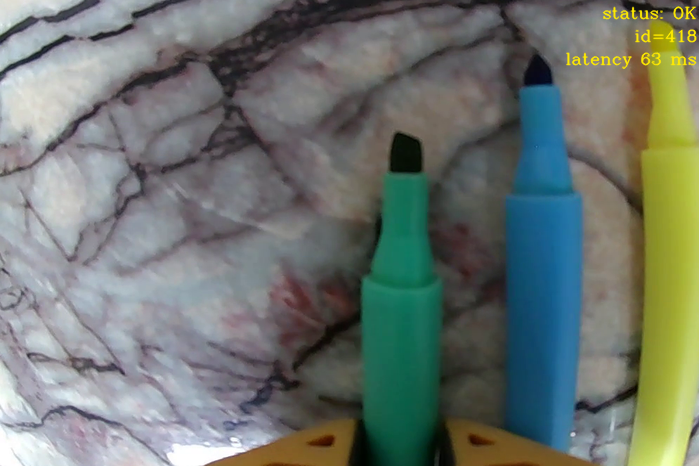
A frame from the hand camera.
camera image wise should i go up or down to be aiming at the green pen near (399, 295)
Up, in the camera frame.

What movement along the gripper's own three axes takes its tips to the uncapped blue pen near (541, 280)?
Roughly 2.2 cm to the right, 3.0 cm up and 0.4 cm forward.

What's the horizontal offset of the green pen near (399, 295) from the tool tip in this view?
My estimate is 0.3 cm to the left.

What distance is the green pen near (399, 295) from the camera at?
The green pen near (399, 295) sits about 7.9 cm away.

